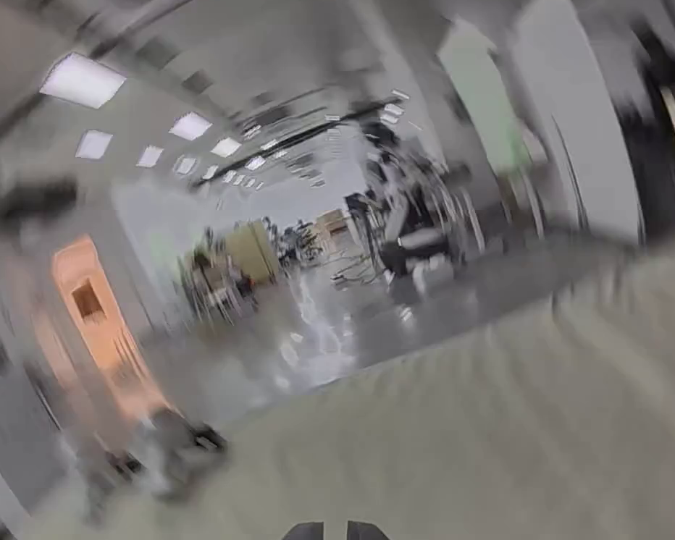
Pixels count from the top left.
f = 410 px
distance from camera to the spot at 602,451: 45 centimeters
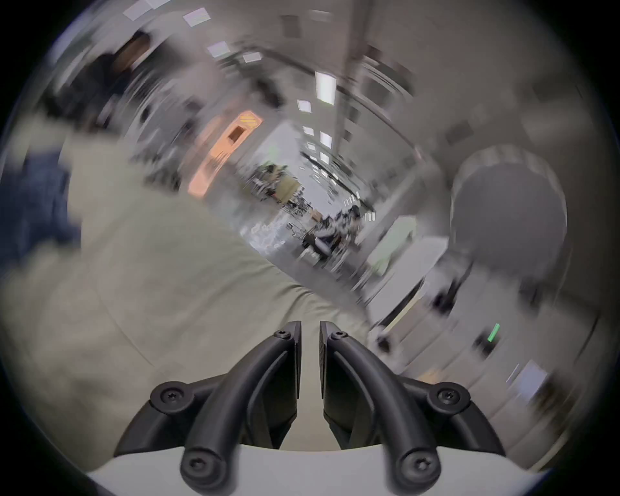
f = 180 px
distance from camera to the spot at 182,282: 42 centimeters
